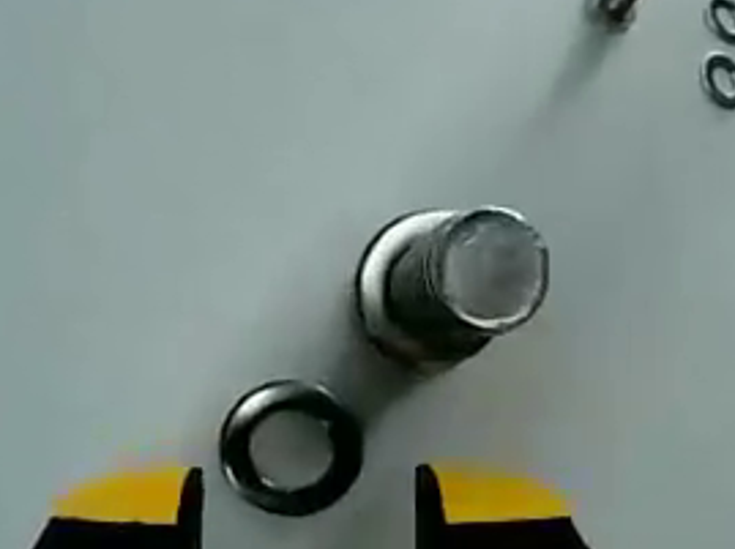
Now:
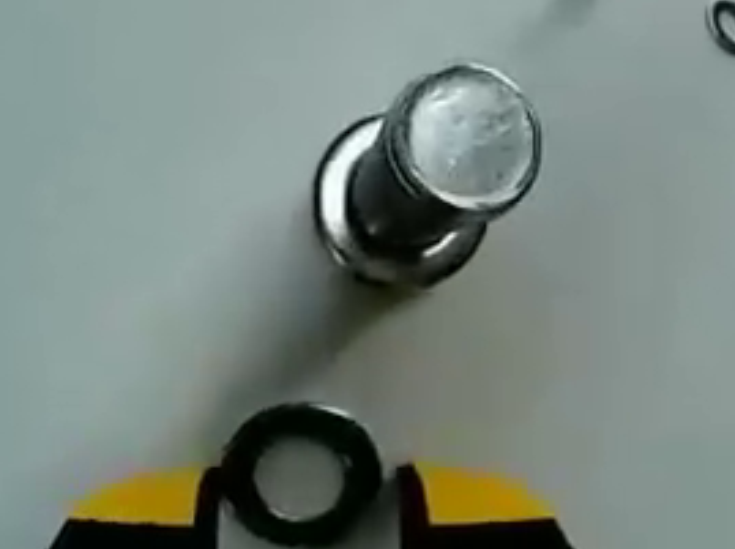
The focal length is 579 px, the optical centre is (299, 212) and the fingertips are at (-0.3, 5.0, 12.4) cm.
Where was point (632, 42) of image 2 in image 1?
[630, 110]
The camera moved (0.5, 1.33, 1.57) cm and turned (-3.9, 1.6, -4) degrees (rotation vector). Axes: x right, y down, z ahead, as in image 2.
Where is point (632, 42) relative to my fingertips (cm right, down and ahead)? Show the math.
Match in image 1: (630, 110)
Lens distortion: too large to triangulate
Depth ≈ 13.6 cm
Right of the camera ≈ 9.2 cm
Down from the camera ≈ -4.7 cm
Offset = (right, down, depth) - fingertips = (9.2, -4.7, 13.6) - (-0.3, 5.0, 12.4) = (9.5, -9.7, 1.2) cm
Between the fingers? no
